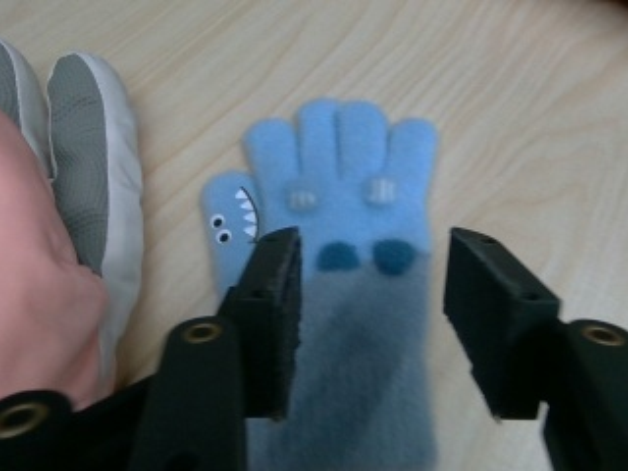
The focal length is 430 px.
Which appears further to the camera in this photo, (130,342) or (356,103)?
(356,103)

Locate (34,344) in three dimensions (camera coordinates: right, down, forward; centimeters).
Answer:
(-6.3, 2.4, 9.8)

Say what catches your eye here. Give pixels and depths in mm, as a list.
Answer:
- blue glove [344, 256]: 139 mm

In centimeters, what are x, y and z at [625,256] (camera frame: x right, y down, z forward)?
(11.3, 0.7, 14.7)

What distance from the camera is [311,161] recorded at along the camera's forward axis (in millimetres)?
162

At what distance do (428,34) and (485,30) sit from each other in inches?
1.09

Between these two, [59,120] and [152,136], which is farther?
[152,136]

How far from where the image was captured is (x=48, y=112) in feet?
0.513

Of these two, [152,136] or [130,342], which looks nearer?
[130,342]

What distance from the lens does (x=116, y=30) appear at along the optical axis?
204 mm

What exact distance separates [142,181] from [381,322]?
0.106m

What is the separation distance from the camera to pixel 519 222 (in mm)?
154

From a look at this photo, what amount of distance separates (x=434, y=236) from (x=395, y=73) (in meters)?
0.080

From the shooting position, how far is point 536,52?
0.191m

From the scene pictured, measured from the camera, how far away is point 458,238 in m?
0.095

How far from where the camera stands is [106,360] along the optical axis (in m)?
0.119

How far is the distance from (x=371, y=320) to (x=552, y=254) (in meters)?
0.073

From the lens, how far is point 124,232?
0.454 feet
